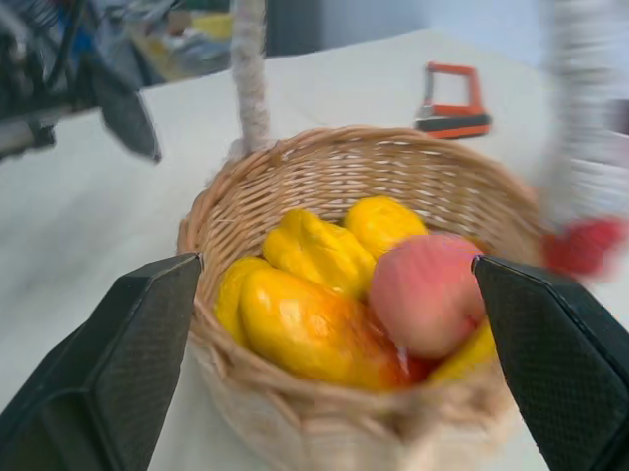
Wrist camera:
The point at [67, 342] to the point at [522, 310], how far? (in cm) 8.3 centimeters
Camera-to-point at [217, 290] range? (in cm) 22.5 centimeters
What's the depth to the point at [611, 59]? (in cm) 11.5 centimeters
Give me the depth of the point at [47, 377]. (in cm) 5.5 centimeters
At what distance from the camera does the point at [249, 22] appear? (in cm) 18.4 centimeters
